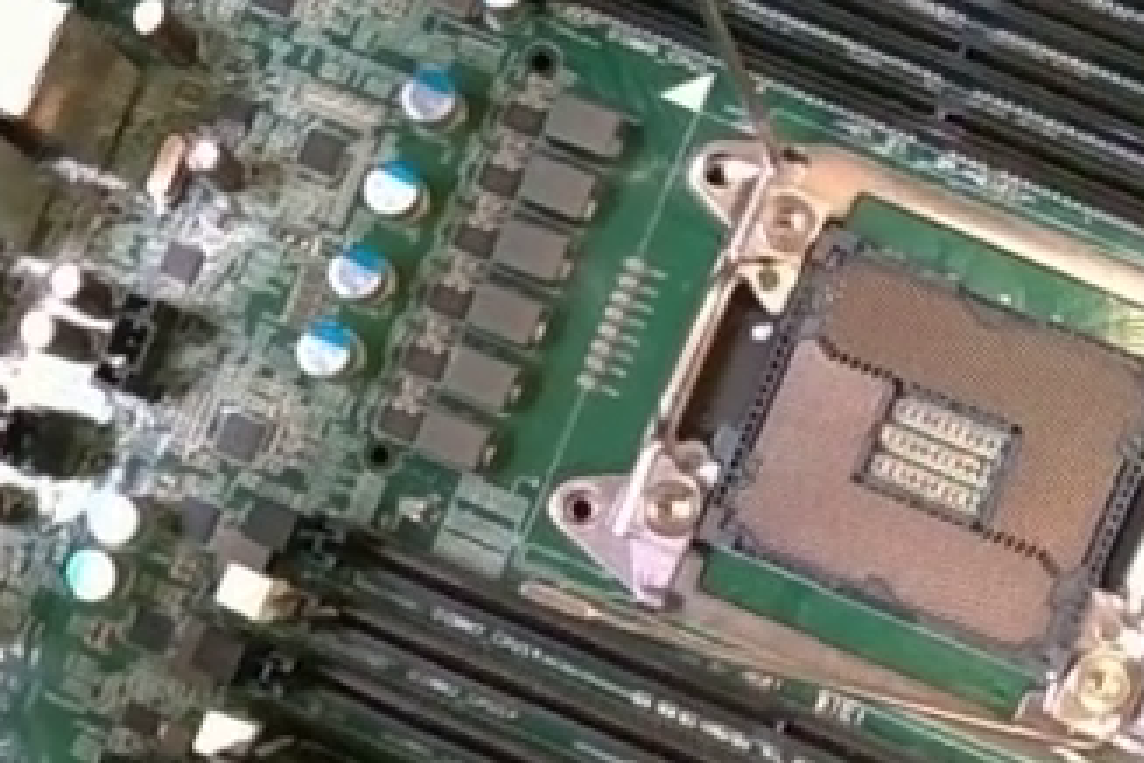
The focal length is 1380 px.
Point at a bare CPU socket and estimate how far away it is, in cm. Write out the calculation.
Position in the image: (928, 453)
Opposite edges: (771, 387), (1117, 521)
Apparent size = √((1117 - 771)² + (521 - 387)²) = 371 px
Actual size ≈ 5.6 cm
Distance from the camera = focal length · actual size / apparent size = 1380 · 5.6 / 371 = 20.8 cm
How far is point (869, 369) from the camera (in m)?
0.211
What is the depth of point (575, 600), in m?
0.214
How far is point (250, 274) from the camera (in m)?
0.218
